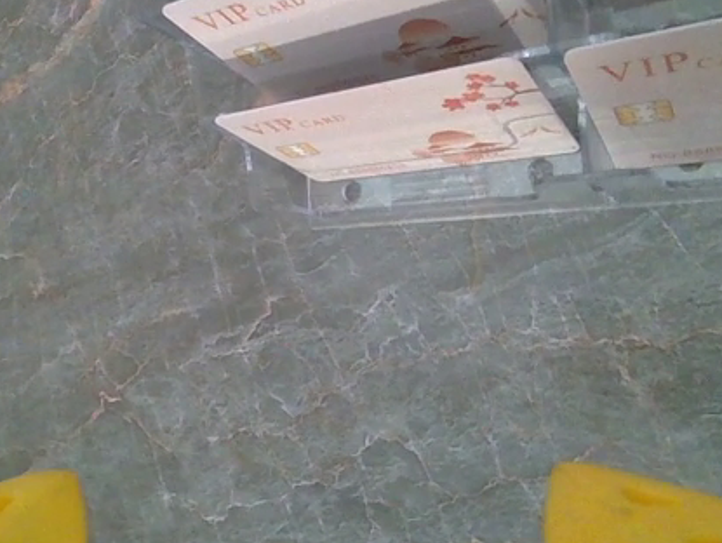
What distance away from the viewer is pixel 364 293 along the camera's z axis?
8.87 inches

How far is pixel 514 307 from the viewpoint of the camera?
20.0cm

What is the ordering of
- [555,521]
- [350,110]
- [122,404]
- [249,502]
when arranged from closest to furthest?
[555,521] < [350,110] < [249,502] < [122,404]

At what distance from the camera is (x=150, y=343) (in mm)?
279

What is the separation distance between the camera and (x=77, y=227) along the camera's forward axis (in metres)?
0.301

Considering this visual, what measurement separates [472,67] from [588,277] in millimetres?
73

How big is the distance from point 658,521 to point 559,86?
10.2 centimetres

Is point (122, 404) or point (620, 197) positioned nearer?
point (620, 197)

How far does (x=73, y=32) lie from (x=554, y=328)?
24.6cm

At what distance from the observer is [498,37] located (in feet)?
0.529

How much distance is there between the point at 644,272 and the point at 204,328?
158mm

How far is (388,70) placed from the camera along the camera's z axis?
0.593 ft

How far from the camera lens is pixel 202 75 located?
0.257m

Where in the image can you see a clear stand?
(441, 185)

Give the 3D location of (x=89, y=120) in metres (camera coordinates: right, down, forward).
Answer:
(-0.122, -0.068, 0.294)

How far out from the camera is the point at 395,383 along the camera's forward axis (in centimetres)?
22.1

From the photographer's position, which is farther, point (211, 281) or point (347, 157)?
point (211, 281)

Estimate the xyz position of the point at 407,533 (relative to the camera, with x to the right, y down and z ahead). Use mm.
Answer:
(14, 83, 221)
